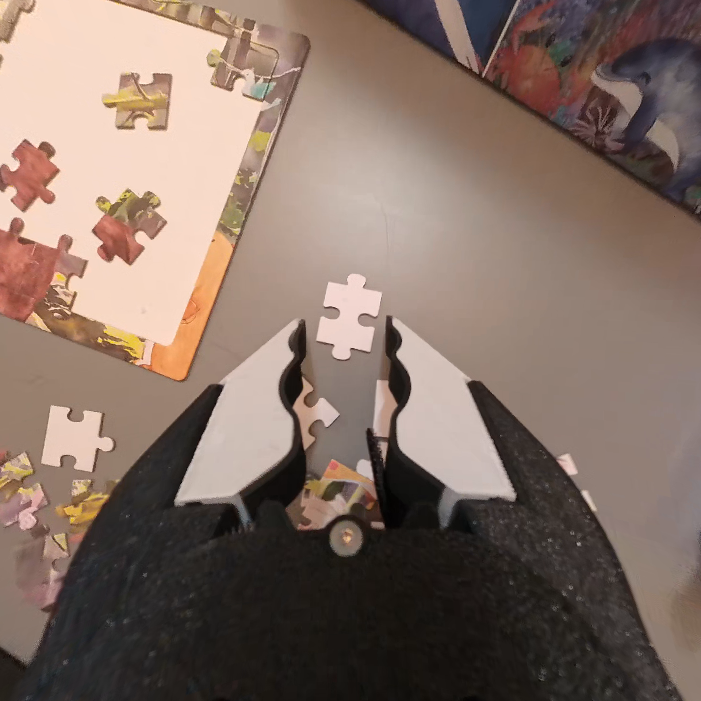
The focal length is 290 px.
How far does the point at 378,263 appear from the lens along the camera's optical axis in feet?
0.55

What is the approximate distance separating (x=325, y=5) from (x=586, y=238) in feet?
0.67

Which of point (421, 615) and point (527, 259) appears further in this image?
point (527, 259)

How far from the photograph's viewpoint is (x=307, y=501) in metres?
0.16

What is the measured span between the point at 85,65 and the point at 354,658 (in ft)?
1.00

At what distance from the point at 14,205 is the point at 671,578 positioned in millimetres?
422

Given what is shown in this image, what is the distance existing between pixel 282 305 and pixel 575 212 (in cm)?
17.1

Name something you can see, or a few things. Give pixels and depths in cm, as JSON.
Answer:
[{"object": "propped picture box", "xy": [606, 76], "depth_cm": 13.7}]

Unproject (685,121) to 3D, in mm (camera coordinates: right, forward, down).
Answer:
(152, 133, -104)

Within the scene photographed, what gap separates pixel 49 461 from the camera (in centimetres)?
17.0

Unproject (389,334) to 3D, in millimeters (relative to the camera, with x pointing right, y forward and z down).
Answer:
(17, 127, -7)

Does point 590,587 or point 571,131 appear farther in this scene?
point 571,131

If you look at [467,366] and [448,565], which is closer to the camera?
[448,565]

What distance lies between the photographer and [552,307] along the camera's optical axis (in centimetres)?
16.0

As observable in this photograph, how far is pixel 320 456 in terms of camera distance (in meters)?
0.16

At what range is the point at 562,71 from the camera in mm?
145

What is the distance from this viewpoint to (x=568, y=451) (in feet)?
0.51

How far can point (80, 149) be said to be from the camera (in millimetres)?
178
